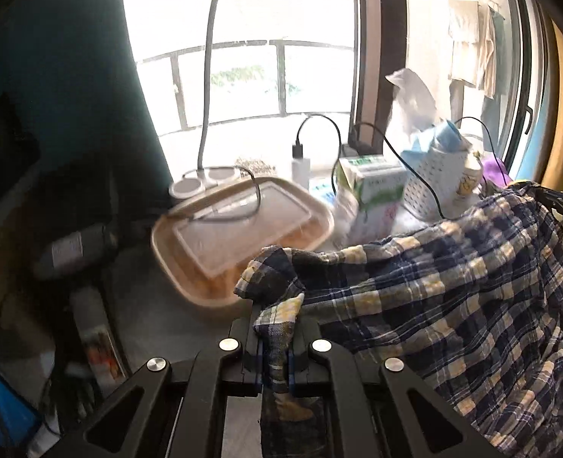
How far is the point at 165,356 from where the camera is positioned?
165mm

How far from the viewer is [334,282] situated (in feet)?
0.443

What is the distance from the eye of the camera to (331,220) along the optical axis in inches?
8.86

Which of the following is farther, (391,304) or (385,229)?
(385,229)

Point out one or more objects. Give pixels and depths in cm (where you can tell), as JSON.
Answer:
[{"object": "desk", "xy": [151, 331], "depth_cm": 18.2}, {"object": "pants", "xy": [448, 293]}]

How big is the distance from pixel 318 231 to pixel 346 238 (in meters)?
0.045

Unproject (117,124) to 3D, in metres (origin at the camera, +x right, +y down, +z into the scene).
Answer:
(-0.147, -0.097, 0.158)

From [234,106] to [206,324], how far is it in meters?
1.795

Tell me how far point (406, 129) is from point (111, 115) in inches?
14.41

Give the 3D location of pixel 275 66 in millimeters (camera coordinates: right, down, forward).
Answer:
(-33, -1239, 1473)

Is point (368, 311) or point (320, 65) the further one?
point (320, 65)

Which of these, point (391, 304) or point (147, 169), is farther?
point (147, 169)

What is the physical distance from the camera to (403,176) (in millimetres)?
213

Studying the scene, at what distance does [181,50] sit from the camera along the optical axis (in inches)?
44.97

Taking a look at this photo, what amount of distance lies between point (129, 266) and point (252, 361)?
24.7cm

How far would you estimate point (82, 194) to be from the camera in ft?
0.484

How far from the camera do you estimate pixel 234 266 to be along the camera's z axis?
0.174 metres

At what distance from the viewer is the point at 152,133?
195mm
